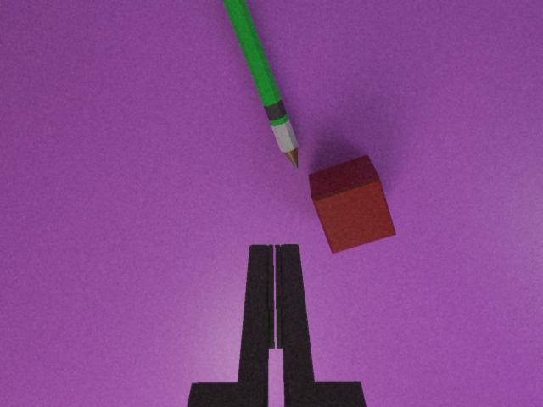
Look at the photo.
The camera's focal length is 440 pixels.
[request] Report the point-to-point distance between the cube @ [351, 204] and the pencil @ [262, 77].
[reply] Just about 7.7 cm.
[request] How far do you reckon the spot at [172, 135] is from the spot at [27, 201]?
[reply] Roughly 10.0 cm in a straight line.
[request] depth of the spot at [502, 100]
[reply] Roughly 23.1 cm from the viewpoint.
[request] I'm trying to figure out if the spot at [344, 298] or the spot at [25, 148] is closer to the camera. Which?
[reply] The nearer one is the spot at [25, 148].
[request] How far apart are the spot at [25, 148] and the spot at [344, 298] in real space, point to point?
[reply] Roughly 21.2 cm.
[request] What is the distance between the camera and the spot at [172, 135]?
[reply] About 24.3 cm from the camera.
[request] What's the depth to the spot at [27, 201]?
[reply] 26.3 cm, roughly.
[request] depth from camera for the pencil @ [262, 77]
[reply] 21.9 cm from the camera.
